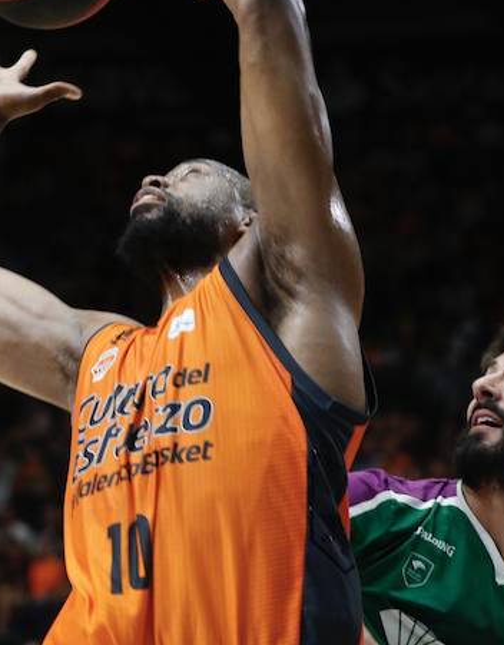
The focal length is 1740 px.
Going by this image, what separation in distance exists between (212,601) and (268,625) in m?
0.10

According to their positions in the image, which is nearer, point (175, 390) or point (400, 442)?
point (175, 390)

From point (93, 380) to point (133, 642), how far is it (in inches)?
21.3

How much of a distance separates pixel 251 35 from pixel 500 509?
130 centimetres

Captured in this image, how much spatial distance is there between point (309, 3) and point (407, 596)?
772 inches

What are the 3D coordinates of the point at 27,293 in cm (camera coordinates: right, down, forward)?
(-45, -6, 355)

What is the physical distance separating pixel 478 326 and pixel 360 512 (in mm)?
14120

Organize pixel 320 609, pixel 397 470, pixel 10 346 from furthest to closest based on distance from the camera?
pixel 397 470 → pixel 10 346 → pixel 320 609

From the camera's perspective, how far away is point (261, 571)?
2949 mm

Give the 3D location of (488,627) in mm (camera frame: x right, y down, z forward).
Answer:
(505, 649, 3668)

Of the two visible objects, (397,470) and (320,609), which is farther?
(397,470)

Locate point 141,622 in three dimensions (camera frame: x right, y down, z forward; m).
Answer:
(-0.19, 0.51, 2.97)

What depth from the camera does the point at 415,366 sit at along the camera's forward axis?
17479 mm

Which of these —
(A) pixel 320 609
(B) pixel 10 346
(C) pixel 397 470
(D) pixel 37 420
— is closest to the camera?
(A) pixel 320 609

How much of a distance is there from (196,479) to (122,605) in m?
0.25

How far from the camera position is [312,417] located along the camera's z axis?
3.01m

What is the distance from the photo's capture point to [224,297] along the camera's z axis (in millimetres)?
3136

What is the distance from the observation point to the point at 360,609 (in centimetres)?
304

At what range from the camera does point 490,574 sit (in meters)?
3.74

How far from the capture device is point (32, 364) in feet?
11.4

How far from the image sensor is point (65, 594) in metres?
14.4

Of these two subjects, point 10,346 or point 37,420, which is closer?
point 10,346

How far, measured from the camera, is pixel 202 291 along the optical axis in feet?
10.5
